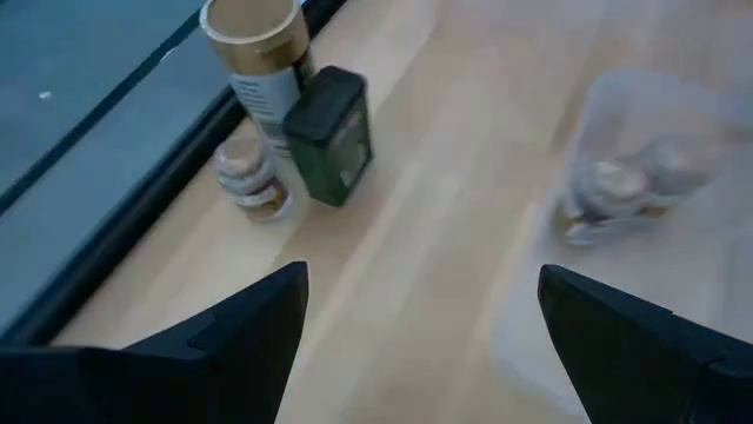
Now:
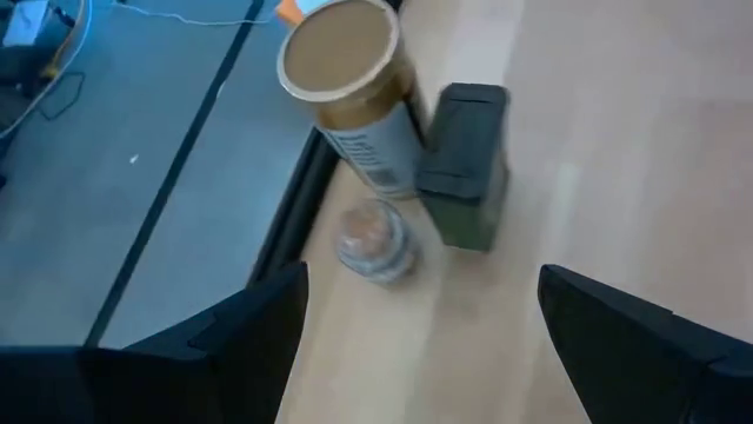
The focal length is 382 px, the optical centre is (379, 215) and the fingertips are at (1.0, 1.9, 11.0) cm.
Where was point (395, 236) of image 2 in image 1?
[263, 167]
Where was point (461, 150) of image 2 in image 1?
[323, 109]
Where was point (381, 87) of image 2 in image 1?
[275, 47]
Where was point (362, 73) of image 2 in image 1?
[263, 33]
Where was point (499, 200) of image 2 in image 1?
[358, 173]
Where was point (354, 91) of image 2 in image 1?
[254, 42]
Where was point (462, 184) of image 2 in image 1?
[316, 130]
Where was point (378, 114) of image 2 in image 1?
[270, 70]
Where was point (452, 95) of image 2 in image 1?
[328, 73]
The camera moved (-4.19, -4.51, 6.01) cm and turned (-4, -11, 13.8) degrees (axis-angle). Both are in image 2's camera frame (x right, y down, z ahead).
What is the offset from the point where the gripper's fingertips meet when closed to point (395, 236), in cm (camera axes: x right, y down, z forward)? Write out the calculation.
Match in image 1: (263, 167)
Lens distortion: small
Corrected for the turn = (263, 167) rotated by (4, 11, -13.8) degrees = (327, 162)
Shift in y = 162 - 236 = -74 px
Pixels from centre = 162 - 215 = -53 px
Depth = (focal length * move down - pixels from centre * move ahead) / shift = (382 * (-4.51) - (-53) * 6.01) / (-74) = (-1722.82 - (-318.53)) / (-74) = -1404.29 / (-74) = 19.0 cm
Right of the camera = (x - centre x) * depth / focal length = (395 - 379) * 19.0 / 382 = 0.8 cm
Down from the camera = (y - centre y) * depth / focal length = (236 - 215) * 19.0 / 382 = 1.0 cm
Offset = (right, down, depth) - fingertips = (0.8, 1.0, 19.0) - (1.0, 1.9, 11.0) = (-0.2, -0.9, 8.0) cm
Between the fingers? no
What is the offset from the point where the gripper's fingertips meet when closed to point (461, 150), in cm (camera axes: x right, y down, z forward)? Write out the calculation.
Match in image 1: (323, 109)
Lens distortion: small
Corrected for the turn = (323, 109) rotated by (4, 11, -13.8) degrees = (369, 90)
Shift in x = 369 - 461 = -92 px
Pixels from centre = 369 - 379 = -10 px
Depth = (focal length * move right - pixels from centre * move ahead) / shift = (382 * (-4.19) - (-10) * 6.01) / (-92) = (-1600.58 - (-60.1)) / (-92) = -1540.48 / (-92) = 16.7 cm
Right of the camera = (x - centre x) * depth / focal length = (461 - 379) * 16.7 / 382 = 3.6 cm
Down from the camera = (y - centre y) * depth / focal length = (150 - 215) * 16.7 / 382 = -2.8 cm
Offset = (right, down, depth) - fingertips = (3.6, -2.8, 16.7) - (1.0, 1.9, 11.0) = (2.6, -4.7, 5.7) cm
Between the fingers? no
